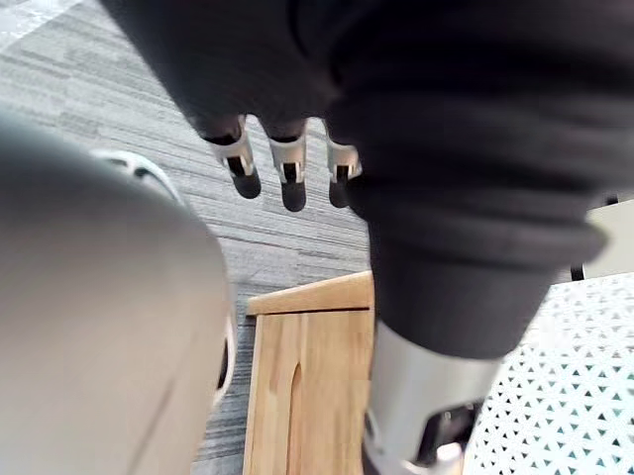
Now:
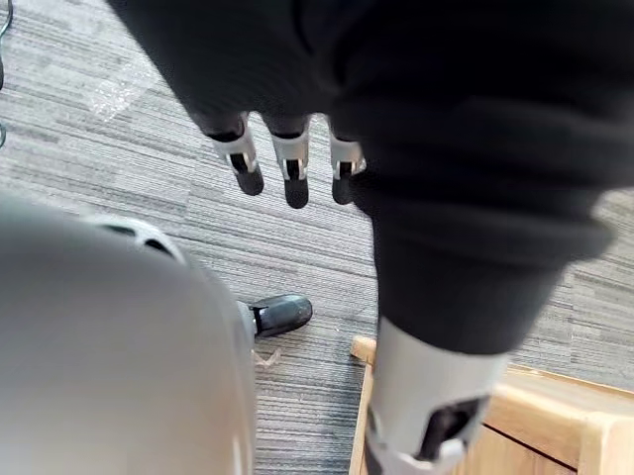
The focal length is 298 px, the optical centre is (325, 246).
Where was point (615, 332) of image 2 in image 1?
hidden
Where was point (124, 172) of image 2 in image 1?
out of view
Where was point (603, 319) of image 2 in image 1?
hidden
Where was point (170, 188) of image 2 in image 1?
hidden
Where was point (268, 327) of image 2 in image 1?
hidden
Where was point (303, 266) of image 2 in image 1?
hidden
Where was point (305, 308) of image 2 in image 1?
hidden
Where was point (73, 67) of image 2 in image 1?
out of view
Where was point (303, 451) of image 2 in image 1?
hidden
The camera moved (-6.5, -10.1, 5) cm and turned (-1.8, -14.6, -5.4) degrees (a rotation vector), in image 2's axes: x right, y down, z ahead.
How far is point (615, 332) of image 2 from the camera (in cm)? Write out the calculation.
Same point in image 1: hidden, so can't triangulate
Depth by eye ≈ 81.1 cm
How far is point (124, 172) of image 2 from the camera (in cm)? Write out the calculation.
Same point in image 1: out of view, so can't triangulate
Depth by eye ≈ 52.5 cm
